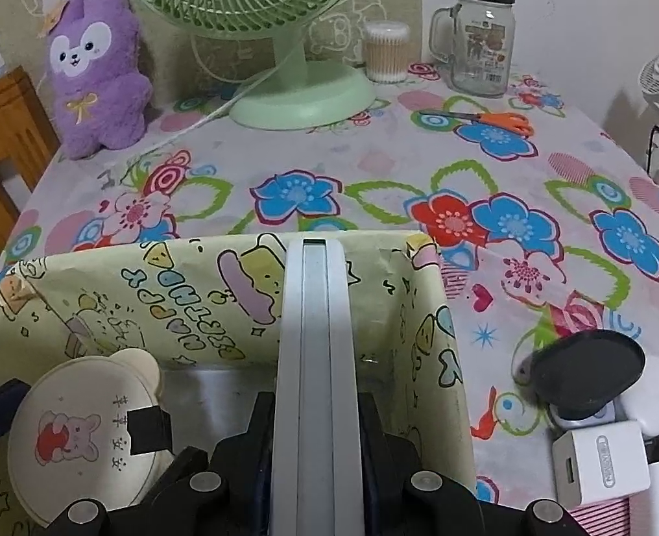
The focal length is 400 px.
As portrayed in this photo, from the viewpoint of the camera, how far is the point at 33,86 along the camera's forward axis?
41.0cm

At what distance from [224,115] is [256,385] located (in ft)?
1.165

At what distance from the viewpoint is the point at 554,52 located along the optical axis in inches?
21.22

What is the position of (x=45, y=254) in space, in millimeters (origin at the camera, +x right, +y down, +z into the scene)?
(-263, -18, 303)

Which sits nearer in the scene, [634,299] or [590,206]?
[634,299]

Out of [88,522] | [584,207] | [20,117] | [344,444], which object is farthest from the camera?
[20,117]

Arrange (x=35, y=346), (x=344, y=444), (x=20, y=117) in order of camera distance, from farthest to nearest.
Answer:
(x=20, y=117)
(x=35, y=346)
(x=344, y=444)

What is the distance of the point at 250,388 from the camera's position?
0.198 m

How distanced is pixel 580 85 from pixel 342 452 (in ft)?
2.618

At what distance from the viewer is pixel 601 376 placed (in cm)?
16.7

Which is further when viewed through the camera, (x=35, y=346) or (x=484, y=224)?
(x=484, y=224)

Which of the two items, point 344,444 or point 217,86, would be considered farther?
point 217,86

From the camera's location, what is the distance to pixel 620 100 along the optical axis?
61.7 cm

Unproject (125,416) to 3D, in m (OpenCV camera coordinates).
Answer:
(-0.073, 0.052, 0.122)

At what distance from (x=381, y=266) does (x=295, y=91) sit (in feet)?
1.113

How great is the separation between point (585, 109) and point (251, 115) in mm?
649

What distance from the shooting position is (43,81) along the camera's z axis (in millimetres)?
414

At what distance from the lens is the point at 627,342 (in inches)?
6.96

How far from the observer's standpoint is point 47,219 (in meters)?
0.342

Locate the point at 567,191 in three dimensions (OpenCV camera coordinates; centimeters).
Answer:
(21.3, -7.2, 30.8)

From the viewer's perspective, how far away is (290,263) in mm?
126

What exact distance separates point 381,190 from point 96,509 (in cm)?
29.2

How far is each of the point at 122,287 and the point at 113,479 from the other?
0.265 feet
